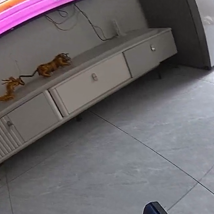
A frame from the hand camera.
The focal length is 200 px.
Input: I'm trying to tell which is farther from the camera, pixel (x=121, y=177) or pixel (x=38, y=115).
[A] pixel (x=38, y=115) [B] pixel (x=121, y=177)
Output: A
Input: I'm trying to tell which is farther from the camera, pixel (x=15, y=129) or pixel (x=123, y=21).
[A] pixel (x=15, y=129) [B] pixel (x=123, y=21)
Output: B
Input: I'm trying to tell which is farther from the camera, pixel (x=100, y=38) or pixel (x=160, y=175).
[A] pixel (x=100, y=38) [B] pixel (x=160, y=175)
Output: A
